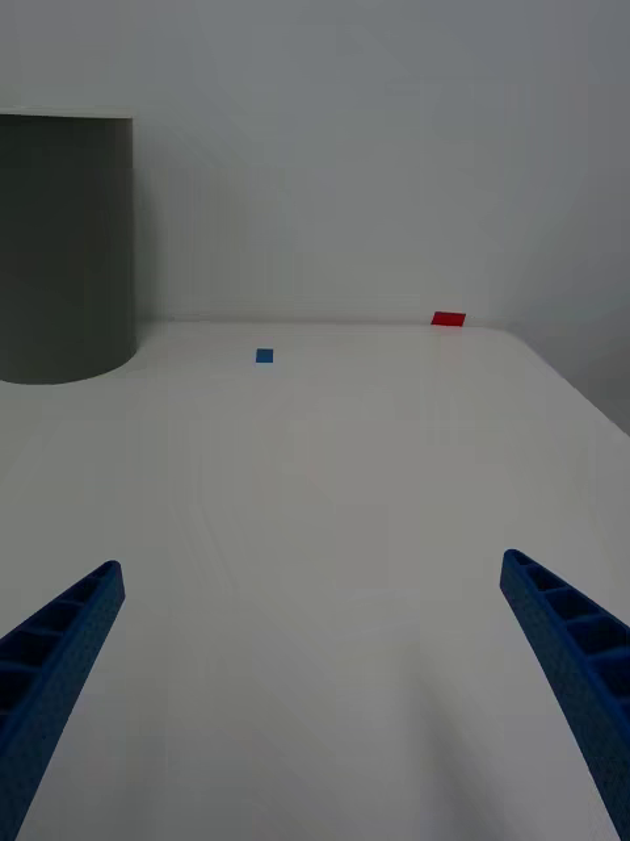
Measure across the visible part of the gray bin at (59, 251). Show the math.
Physical size ~ 23.3 cm
Opposite edges: (68, 117), (68, 381)
Apparent size = 381 - 117 = 264 px
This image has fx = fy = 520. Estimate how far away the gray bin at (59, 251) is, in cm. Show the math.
Distance from the camera = focal length * physical size / apparent size = 520 * 23.3 / 264 = 45.9 cm
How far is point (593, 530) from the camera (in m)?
0.341
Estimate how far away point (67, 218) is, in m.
0.440
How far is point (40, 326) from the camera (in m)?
0.478
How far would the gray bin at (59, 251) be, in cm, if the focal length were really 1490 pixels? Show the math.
Distance from the camera = focal length * physical size / apparent size = 1490 * 23.3 / 264 = 131.5 cm
